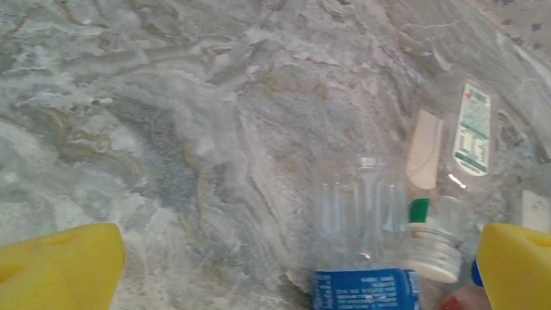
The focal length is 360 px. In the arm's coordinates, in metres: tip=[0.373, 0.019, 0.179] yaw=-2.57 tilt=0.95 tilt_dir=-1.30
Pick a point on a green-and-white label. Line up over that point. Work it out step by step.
Green-and-white label: at (471, 140)
Where the gripper would land: (201, 265)
Offset right in the image ≈ 0.183 m
Offset up in the image ≈ 0.088 m
Image right, in the arm's axes = (cos(yaw), sin(yaw)) = (cos(-2.57), sin(-2.57)) = (-0.841, -0.541)
Image up, in the arm's axes = (-sin(yaw), cos(yaw)) = (0.541, -0.841)
Move = offset right × image right + offset up × image up = 0.183 × (-0.841, -0.541) + 0.088 × (0.541, -0.841) = (-0.106, -0.173) m
Goal = tip + move = (0.373, 0.019) + (-0.106, -0.173) = (0.267, -0.154) m
Length of the move = √((-0.106)² + (-0.173)²) = 0.203 m
Lined up before the move (within 0.02 m)? 0.203 ≥ 0.02, so no
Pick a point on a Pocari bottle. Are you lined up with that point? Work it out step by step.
Pocari bottle: at (365, 290)
Where the gripper would land: (201, 265)
Offset right in the image ≈ 0.083 m
Offset up in the image ≈ -0.013 m
Image right, in the arm's axes = (cos(yaw), sin(yaw)) = (cos(-2.57), sin(-2.57)) = (-0.841, -0.541)
Image up, in the arm's axes = (-sin(yaw), cos(yaw)) = (0.541, -0.841)
Move = offset right × image right + offset up × image up = 0.083 × (-0.841, -0.541) + (-0.013) × (0.541, -0.841) = (-0.077, -0.034) m
Goal = tip + move = (0.373, 0.019) + (-0.077, -0.034) = (0.296, -0.015) m
Length of the move = √((-0.077)² + (-0.034)²) = 0.084 m
Lined up (within 0.02 m)? 0.084 ≥ 0.02, so no
